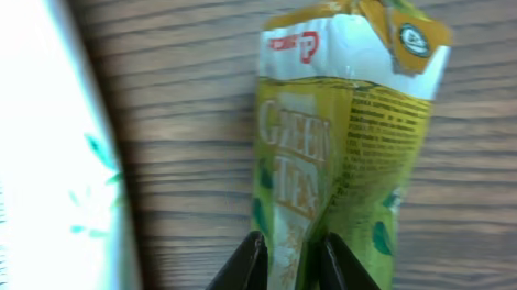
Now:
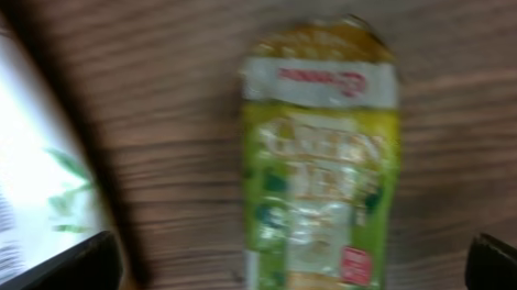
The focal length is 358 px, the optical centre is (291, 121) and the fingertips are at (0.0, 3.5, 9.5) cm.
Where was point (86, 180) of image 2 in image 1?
[113, 172]
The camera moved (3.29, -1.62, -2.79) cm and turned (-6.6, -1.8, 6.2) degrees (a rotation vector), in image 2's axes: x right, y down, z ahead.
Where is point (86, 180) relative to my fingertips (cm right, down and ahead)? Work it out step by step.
Match in image 1: (113, 172)
Lens distortion: small
Without the rotation = (113, 172) rotated by (6.6, 1.8, -6.2) degrees = (133, 148)
Disparity in x = 133 − 86 = 47 px
Pixels from centre = 133 − 291 = -158 px
Depth = (focal length × move right − pixels from centre × move ahead) ÷ disparity = (358 × 3.29 − (-158) × (-2.79)) ÷ 47 = (1177.82 − 440.82) ÷ 47 = 737 ÷ 47 = 15.7 cm
Right of the camera = (x − centre x) × depth ÷ focal length = (86 − 291) × 15.7 ÷ 358 = -9.0 cm
Down from the camera = (y − centre y) × depth ÷ focal length = (180 − 121) × 15.7 ÷ 358 = 2.6 cm
Offset = (right, down, depth) − fingertips = (-9.0, 2.6, 15.7) − (0.0, 3.5, 9.5) = (-9.0, -0.9, 6.2) cm
If I closed now, would that point be between the fingertips? no
